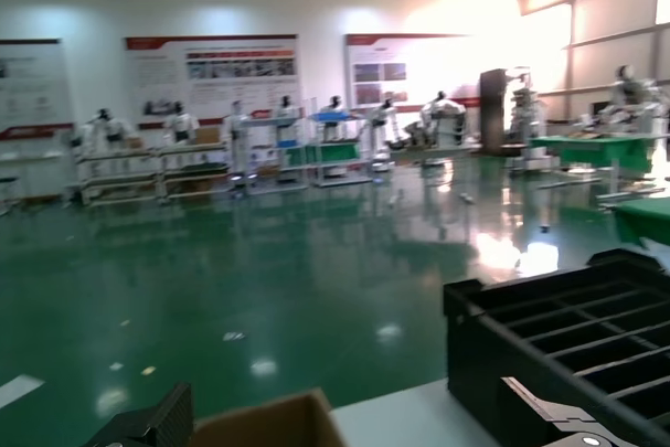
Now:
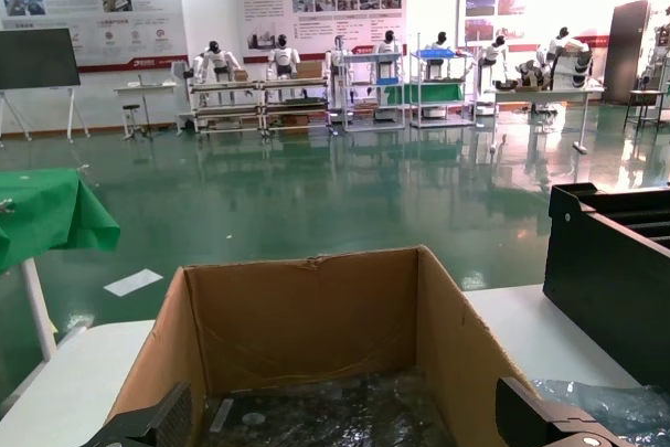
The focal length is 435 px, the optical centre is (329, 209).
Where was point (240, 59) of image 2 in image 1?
[134, 125]
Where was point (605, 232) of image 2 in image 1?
[492, 338]
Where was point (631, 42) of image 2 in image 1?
[496, 103]
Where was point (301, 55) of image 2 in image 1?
[200, 120]
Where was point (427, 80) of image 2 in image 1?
[325, 141]
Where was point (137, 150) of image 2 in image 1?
[15, 228]
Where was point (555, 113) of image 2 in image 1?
[442, 165]
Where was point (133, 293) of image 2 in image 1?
[0, 411]
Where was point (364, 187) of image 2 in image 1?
[271, 252]
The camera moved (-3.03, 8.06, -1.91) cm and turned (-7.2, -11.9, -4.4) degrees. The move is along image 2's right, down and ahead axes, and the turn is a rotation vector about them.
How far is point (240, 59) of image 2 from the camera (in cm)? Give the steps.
In image 1: (134, 125)
Lens distortion: small
Corrected for the turn = (134, 125) rotated by (7.2, 11.9, 4.4) degrees = (239, 63)
Shift in y = 63 - 59 = 4 px, too small to triangulate
Depth by eye ≈ 613.7 cm
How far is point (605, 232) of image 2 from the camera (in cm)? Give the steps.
In image 1: (492, 338)
Lens distortion: small
Corrected for the turn = (492, 338) rotated by (7.2, 11.9, 4.4) degrees = (588, 307)
Shift in y = 307 - 232 = 75 px
Pixels from centre = 307 - 209 = 98 px
Depth = (focal length · move down - pixels from centre · move ahead) / shift = (435 · 8.06 - 98 · (-1.91)) / 75 = (3506.1 - (-187.18)) / 75 = 3693.28 / 75 = 49.2 cm
